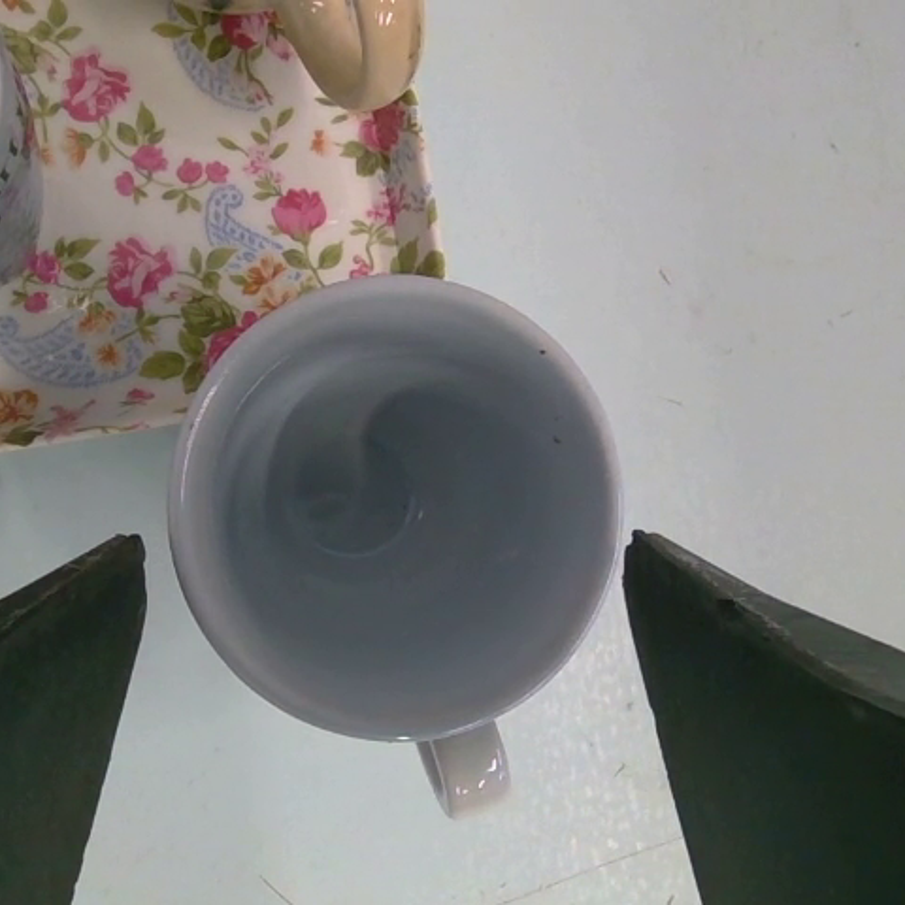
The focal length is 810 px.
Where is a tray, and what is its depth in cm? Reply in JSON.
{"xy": [236, 197], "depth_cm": 23.7}
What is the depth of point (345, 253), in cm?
24.3
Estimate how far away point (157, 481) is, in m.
0.233
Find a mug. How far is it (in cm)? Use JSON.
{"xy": [440, 611], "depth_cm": 17.8}
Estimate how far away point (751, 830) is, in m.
0.098
